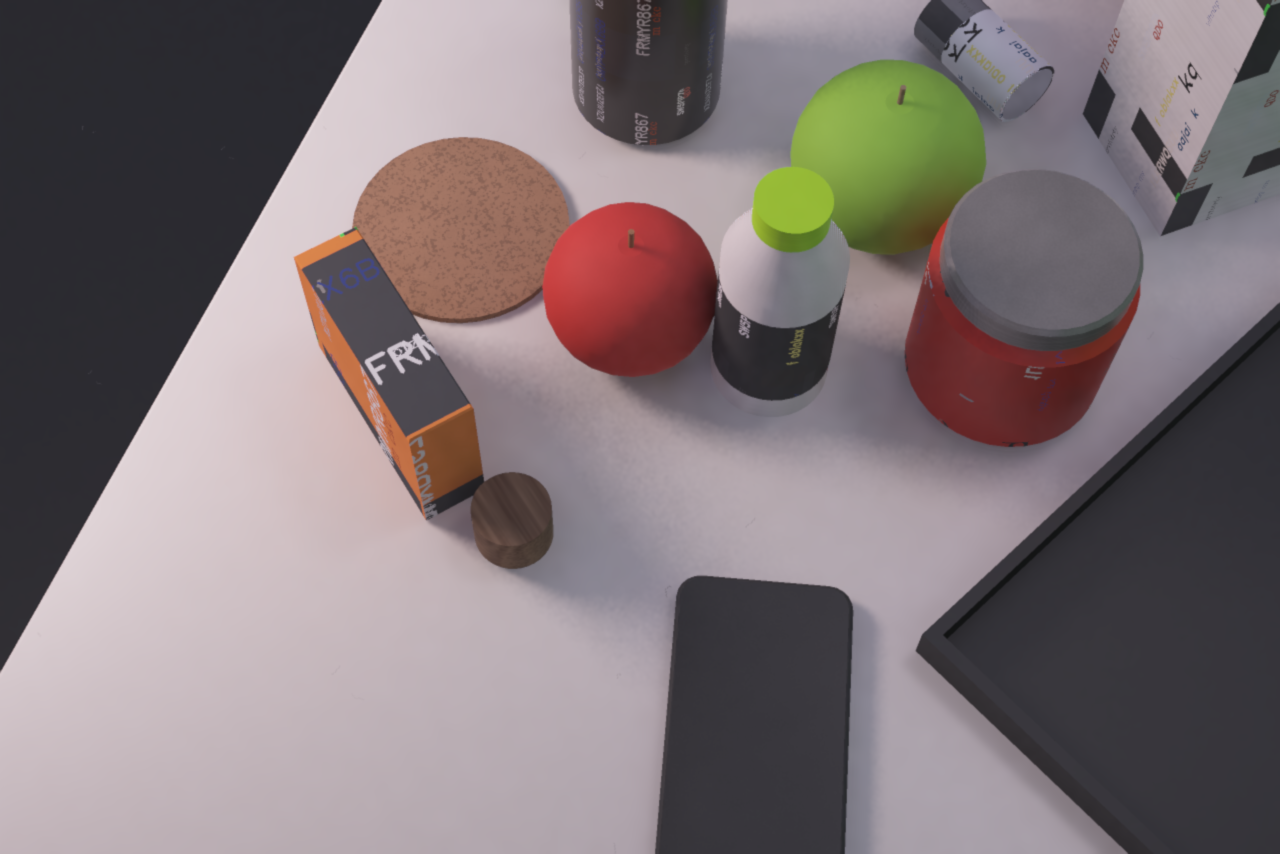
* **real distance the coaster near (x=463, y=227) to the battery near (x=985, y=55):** 250 mm.
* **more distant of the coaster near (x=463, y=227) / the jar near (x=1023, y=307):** The coaster.
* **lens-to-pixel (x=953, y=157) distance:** 765 mm.
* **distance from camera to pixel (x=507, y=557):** 740 mm.
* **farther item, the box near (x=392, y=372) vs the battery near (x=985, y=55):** The battery.
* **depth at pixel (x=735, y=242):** 708 mm.
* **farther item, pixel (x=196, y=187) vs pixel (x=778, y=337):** Pixel (x=196, y=187).
